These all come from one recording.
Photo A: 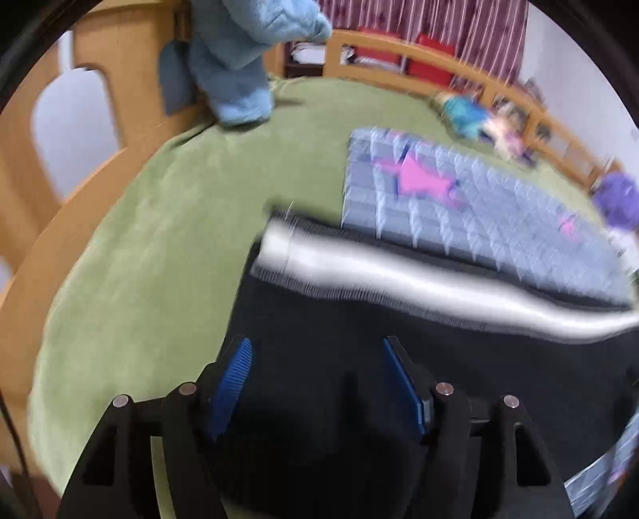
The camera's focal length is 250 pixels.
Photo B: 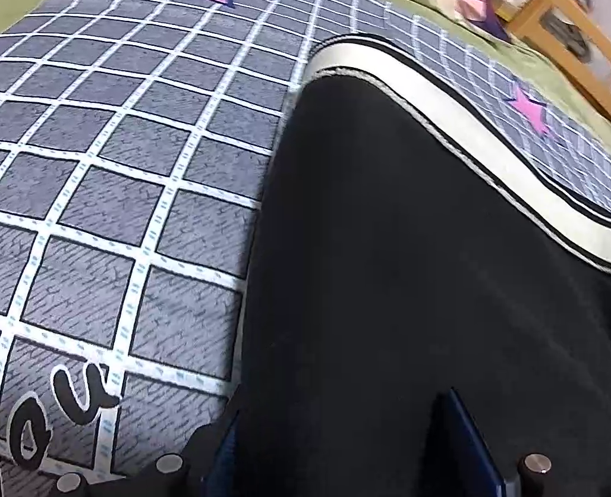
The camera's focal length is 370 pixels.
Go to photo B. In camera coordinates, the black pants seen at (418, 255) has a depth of 134 millimeters.
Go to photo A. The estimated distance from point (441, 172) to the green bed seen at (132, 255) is 461 millimeters.
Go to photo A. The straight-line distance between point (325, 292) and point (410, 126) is 565 millimeters.
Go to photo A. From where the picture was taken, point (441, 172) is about 358 millimeters away.
